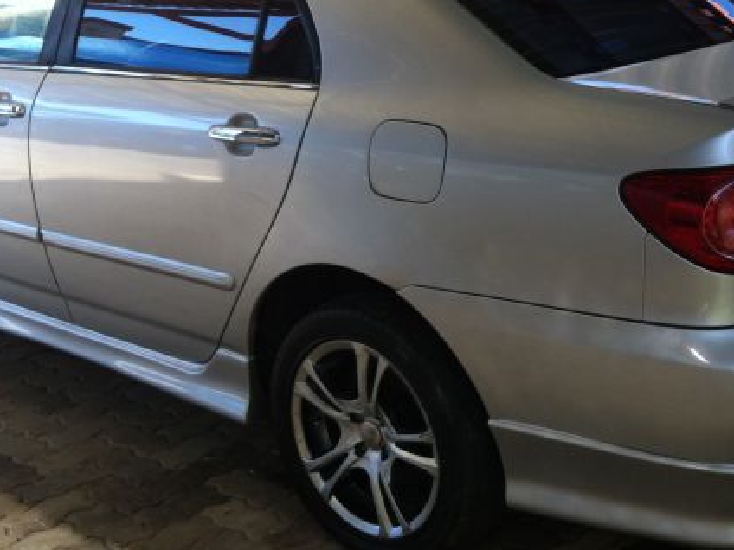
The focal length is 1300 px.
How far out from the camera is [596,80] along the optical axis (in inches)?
103

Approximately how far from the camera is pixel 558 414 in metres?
2.62

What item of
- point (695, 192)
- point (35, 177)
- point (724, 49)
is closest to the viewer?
point (695, 192)

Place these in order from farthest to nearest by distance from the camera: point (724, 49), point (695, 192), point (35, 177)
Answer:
point (35, 177) > point (724, 49) > point (695, 192)

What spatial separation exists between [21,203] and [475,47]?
62.9 inches

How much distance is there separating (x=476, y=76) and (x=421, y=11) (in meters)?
0.25

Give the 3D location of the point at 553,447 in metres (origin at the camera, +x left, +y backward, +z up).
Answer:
(-0.38, -2.66, -0.35)

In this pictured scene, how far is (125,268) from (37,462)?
69cm

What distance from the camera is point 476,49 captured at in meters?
2.75

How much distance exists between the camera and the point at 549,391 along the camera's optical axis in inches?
103

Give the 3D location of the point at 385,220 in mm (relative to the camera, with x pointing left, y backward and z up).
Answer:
(-40, -2808, 118)

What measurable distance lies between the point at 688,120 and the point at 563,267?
0.37m

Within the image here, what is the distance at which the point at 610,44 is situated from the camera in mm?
2811

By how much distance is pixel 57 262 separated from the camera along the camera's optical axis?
371cm

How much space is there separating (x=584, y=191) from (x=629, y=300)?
8.9 inches

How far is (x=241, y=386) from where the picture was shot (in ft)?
10.9

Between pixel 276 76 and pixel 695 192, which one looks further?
pixel 276 76

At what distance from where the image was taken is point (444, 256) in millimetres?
2708

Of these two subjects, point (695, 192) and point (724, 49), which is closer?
point (695, 192)

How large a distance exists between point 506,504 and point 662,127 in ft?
3.08

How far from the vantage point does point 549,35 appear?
2790 millimetres

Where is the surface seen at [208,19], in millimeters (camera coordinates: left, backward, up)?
(405, -3304, 653)

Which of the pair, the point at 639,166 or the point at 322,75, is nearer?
the point at 639,166
